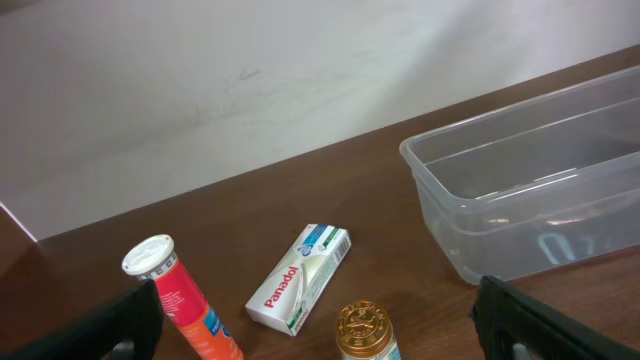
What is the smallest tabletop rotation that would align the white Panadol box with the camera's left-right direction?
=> about 57°
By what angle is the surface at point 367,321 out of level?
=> about 2°
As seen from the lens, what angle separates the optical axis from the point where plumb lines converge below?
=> about 62°
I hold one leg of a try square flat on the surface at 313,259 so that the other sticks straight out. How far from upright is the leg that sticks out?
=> about 9°
